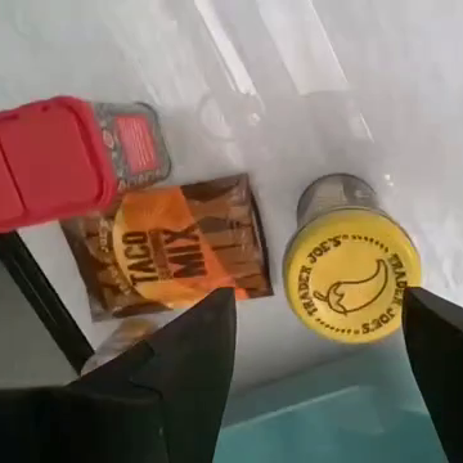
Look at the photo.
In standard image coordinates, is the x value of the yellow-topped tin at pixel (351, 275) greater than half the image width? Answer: Yes
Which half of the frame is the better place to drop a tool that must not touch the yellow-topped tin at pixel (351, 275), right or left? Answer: Left
